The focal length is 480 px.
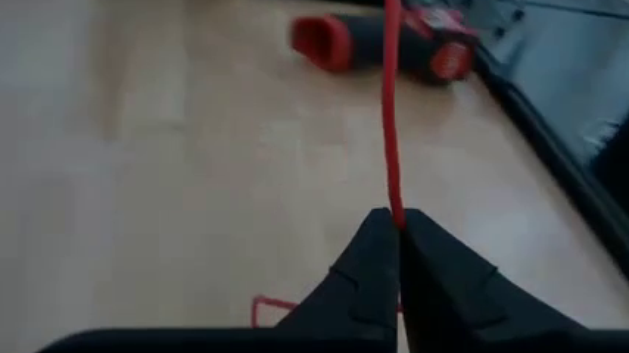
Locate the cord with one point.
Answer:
(392, 153)

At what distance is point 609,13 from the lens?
3.18 m

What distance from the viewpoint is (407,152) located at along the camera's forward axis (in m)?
0.38

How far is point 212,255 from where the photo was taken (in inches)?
11.09

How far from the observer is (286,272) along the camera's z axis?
0.28 m

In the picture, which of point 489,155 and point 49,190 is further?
point 489,155

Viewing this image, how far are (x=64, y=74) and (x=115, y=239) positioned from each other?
162mm

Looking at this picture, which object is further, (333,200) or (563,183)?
(563,183)

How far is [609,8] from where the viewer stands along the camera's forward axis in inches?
127.02

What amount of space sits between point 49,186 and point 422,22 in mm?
331

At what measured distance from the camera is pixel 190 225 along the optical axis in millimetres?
293

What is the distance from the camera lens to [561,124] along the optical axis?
200.5cm

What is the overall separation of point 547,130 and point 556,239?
11.9cm

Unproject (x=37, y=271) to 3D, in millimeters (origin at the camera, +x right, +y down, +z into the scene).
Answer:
(-140, 48, 256)

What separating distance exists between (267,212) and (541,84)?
229.1cm

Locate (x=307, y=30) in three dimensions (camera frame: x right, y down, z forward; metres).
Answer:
(-0.006, -0.134, 0.433)

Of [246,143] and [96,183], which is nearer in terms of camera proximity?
[96,183]

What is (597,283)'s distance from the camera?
322mm
